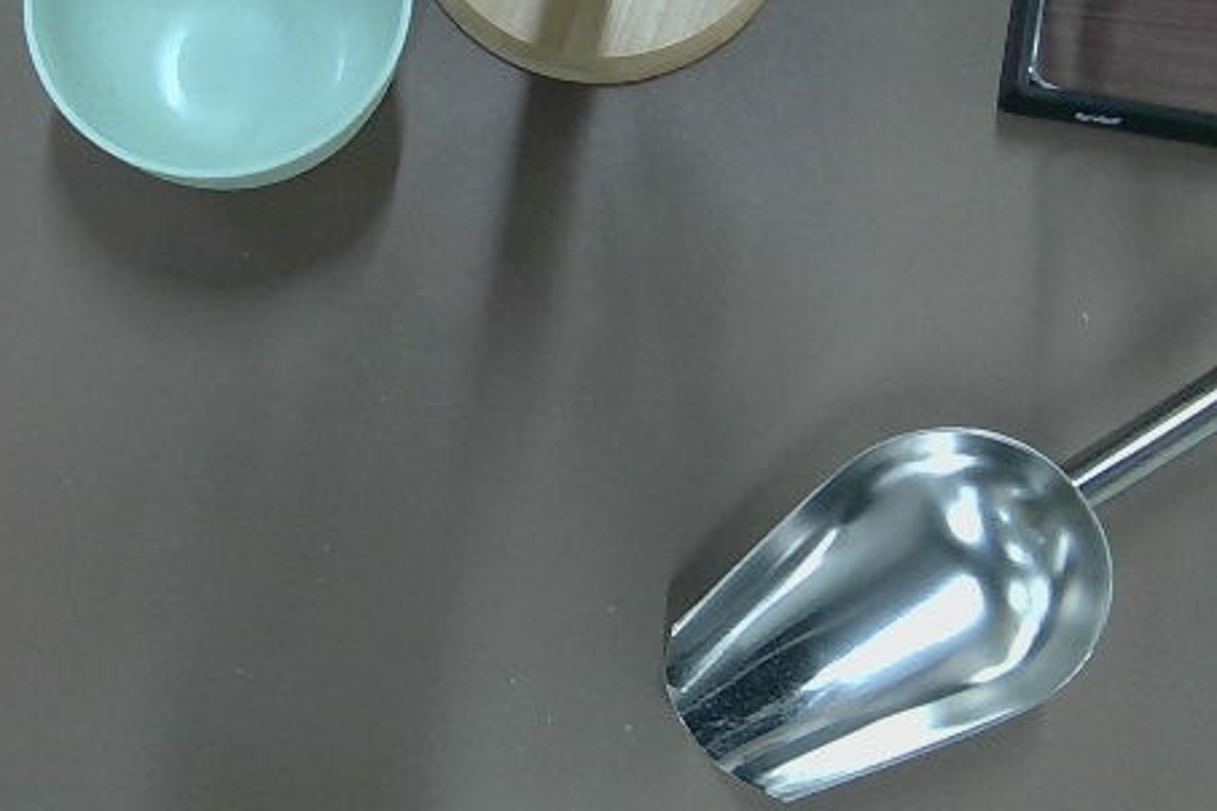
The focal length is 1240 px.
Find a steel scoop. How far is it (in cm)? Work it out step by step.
Pixel: (925, 600)
Edges: (955, 428), (1057, 685)
Size in the image = sqrt((1057 - 955)^2 + (685 - 428)^2) = 277 px
Real size ≈ 8.9 cm
Depth = focal length * real size / size in the image = 1240 * 8.9 / 277 = 39.8 cm
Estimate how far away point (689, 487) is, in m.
0.452
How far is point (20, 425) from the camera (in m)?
0.466
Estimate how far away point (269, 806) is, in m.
0.442
